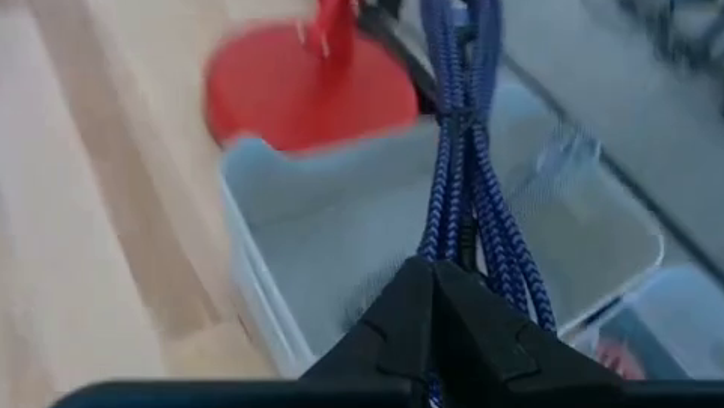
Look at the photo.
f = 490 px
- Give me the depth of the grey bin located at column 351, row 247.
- around 11.4 inches
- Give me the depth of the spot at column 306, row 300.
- around 10.4 inches
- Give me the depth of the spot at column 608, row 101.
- around 84.4 inches
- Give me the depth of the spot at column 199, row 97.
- around 13.3 inches
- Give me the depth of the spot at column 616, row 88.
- around 87.7 inches
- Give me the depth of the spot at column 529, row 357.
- around 2.5 inches
